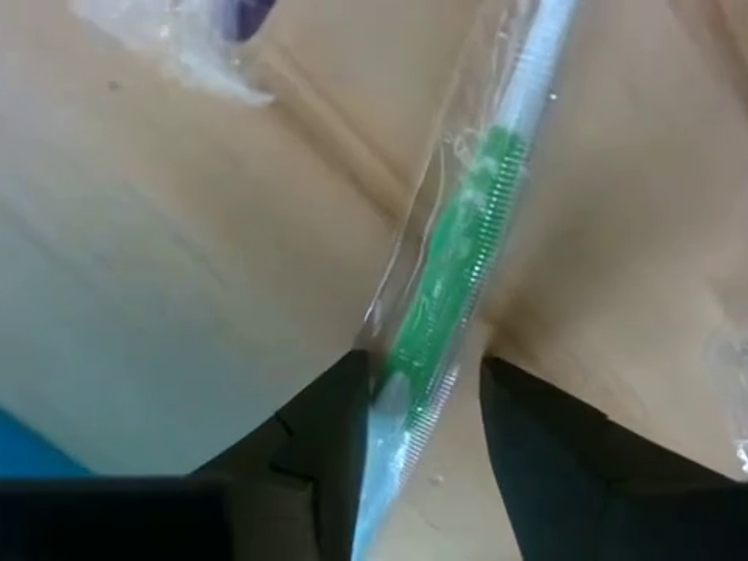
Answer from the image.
Q: How far should the hand move laterally to line up with the green toothbrush @ (x=466, y=239) in centimetres?
A: Right: 0.5 cm
Q: How far does the camera sit from the green toothbrush @ (x=466, y=239) in centimetres?
A: About 8.8 cm
Q: What is the up/down distance the TCP must travel in the tool frame to align with the green toothbrush @ (x=466, y=239) in centimetres?
A: Up: 3.3 cm
